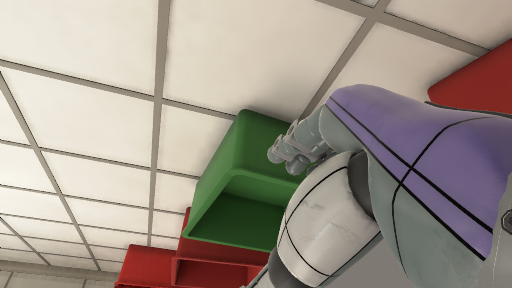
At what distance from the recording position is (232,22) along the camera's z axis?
1.514 ft

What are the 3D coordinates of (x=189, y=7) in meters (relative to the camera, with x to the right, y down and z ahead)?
(-0.100, -0.205, 0.445)

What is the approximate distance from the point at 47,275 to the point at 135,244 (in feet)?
3.012

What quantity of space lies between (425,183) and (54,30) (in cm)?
59.4

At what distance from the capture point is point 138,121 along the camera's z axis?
0.671 metres

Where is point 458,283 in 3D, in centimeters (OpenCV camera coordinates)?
(3.7, 2.6, 5.4)

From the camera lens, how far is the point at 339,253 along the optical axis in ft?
0.296

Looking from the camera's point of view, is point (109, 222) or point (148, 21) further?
point (109, 222)

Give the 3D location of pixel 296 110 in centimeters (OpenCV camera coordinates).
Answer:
(8.4, -7.0, 61.8)

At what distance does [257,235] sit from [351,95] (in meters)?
0.838

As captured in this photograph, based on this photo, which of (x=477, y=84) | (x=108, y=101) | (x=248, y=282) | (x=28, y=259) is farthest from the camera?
(x=28, y=259)

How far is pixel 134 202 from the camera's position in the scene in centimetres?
104.0

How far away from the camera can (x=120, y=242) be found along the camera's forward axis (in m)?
1.436

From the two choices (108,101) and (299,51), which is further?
(108,101)

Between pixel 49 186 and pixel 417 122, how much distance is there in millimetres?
1151

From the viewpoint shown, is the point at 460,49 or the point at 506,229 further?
the point at 460,49

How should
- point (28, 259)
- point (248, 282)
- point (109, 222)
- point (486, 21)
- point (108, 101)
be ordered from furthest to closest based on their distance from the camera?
point (28, 259), point (248, 282), point (109, 222), point (108, 101), point (486, 21)

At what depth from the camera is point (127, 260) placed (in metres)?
1.394

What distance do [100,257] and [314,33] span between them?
1.766 metres

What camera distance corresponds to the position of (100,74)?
0.561 meters

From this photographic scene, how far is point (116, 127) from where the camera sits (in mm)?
693

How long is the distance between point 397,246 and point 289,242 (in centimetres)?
3.8

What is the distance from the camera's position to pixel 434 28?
0.454 meters
